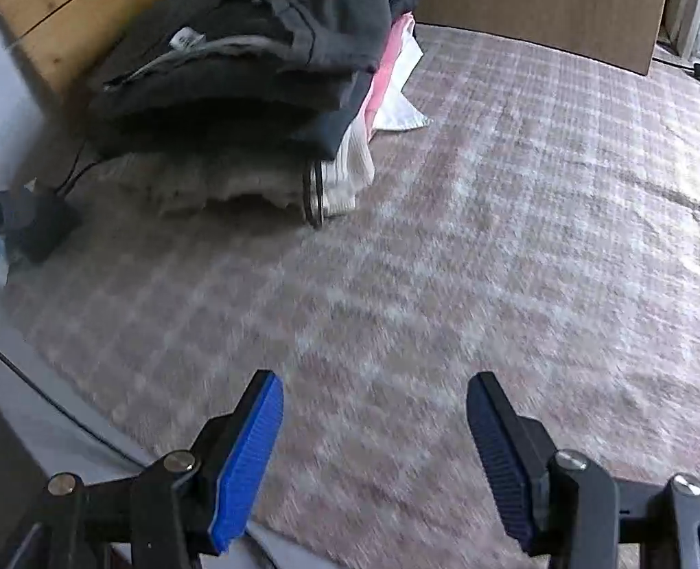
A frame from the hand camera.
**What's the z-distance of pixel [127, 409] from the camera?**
261 millimeters.

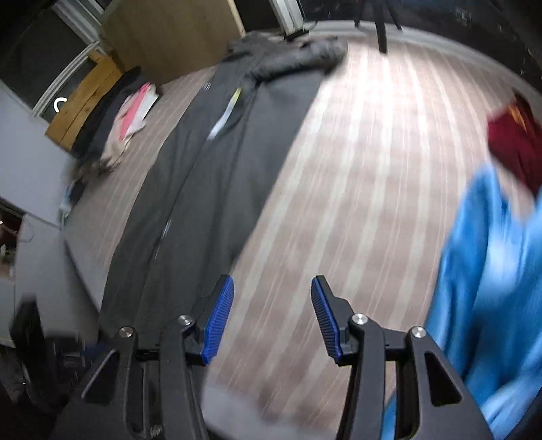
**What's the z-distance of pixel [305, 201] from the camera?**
212 millimeters.

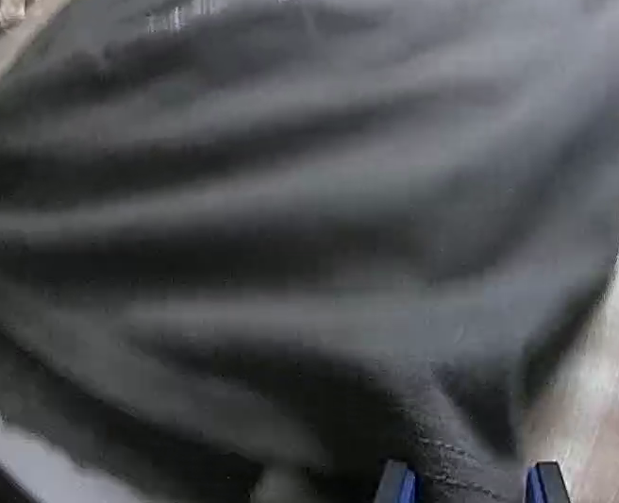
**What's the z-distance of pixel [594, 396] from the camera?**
132 millimeters.

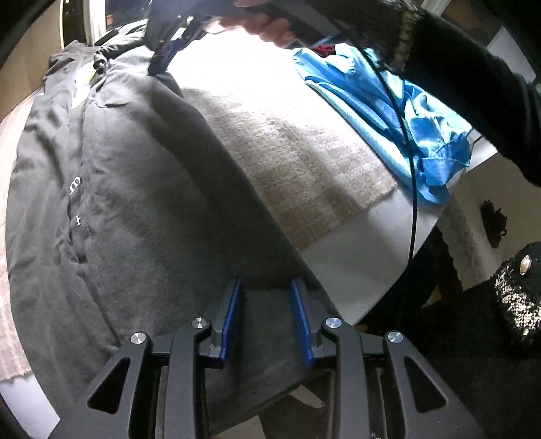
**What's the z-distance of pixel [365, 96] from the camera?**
226 millimeters.

